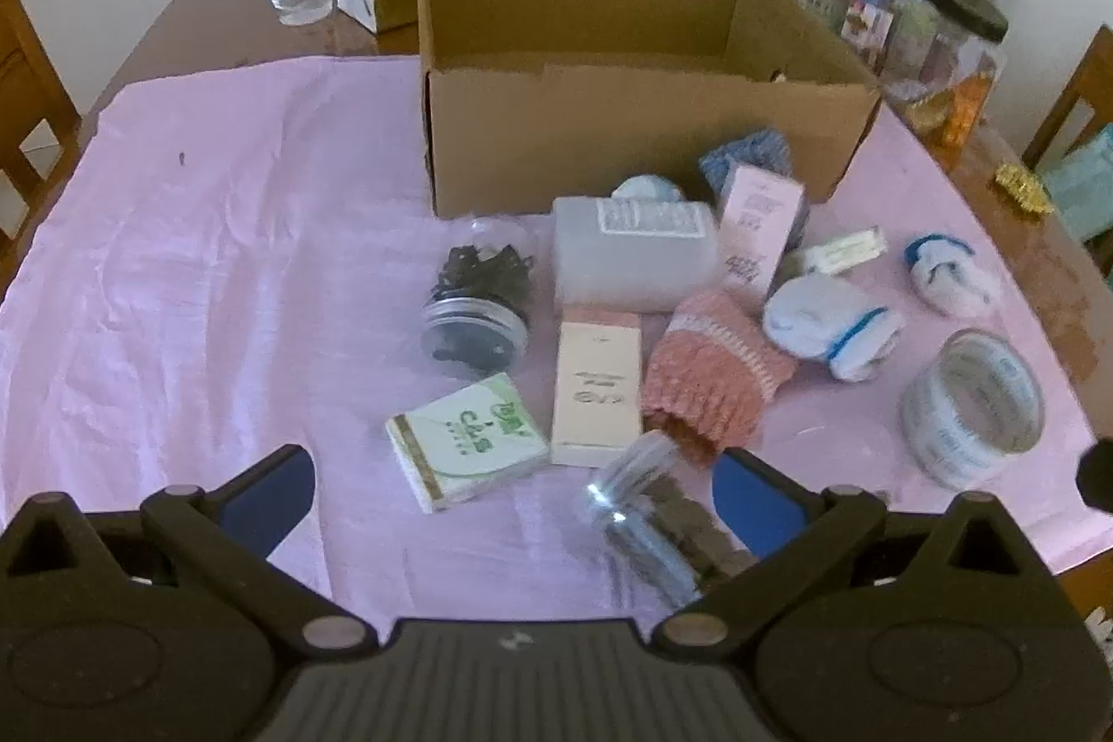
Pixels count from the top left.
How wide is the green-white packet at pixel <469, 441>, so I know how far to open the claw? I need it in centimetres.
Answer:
about 6.0 centimetres
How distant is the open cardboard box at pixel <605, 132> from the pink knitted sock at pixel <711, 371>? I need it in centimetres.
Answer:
about 13.8 centimetres
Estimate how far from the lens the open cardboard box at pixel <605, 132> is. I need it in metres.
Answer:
about 0.316 metres
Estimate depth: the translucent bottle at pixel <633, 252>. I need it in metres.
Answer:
about 0.280 metres
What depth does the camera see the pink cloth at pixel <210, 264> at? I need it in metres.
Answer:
about 0.330 metres
